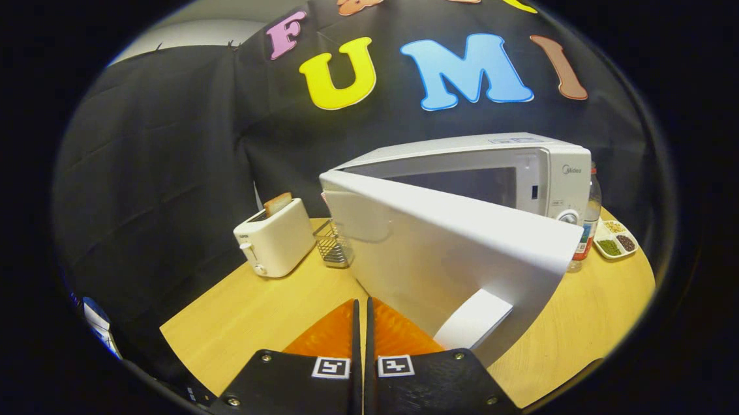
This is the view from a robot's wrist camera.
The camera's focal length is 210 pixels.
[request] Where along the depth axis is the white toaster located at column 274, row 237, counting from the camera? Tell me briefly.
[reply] Looks like 0.445 m.
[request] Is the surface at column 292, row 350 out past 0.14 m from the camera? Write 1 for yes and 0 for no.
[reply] 0
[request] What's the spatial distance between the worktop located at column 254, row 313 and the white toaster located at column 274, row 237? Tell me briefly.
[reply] ~0.201 m
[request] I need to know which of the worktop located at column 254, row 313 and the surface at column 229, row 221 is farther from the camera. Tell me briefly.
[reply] I'd go with the surface at column 229, row 221.
